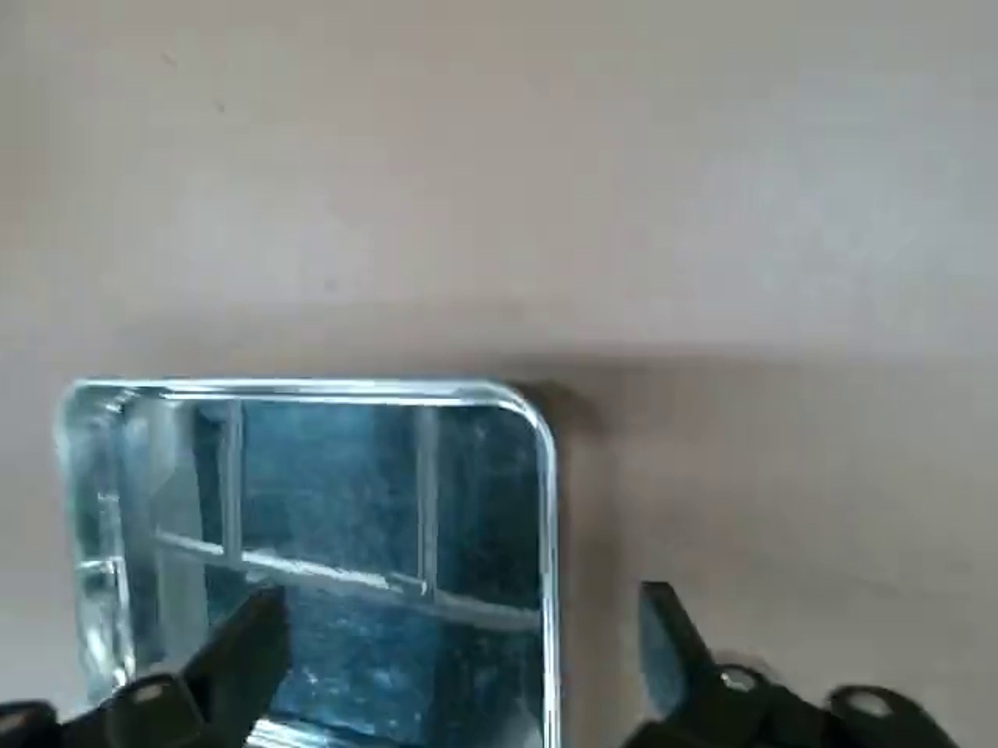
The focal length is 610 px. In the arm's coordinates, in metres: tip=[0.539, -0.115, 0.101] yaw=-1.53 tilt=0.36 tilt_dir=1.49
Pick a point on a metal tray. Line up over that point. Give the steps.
Metal tray: pixel (396, 502)
Going straight down, the gripper lands at: (560, 496)
Error right in the picture ≈ -0.075 m
Error up in the picture ≈ -0.009 m
Picture right, in the arm's axes = (cos(yaw), sin(yaw)) = (cos(-1.53), sin(-1.53)) = (0.041, -0.999)
Picture up, in the arm's axes = (-sin(yaw), cos(yaw)) = (0.999, 0.041)
Move = error right × picture right + error up × picture up = -0.075 × (0.041, -0.999) + (-0.009) × (0.999, 0.041) = (-0.012, 0.075) m
Target = tip + move = (0.539, -0.115) + (-0.012, 0.075) = (0.527, -0.040) m
Length of the move = √((-0.012)² + 0.075²) = 0.076 m
Lined up to begin with (within 0.02 m)? 0.076 ≥ 0.02, so no
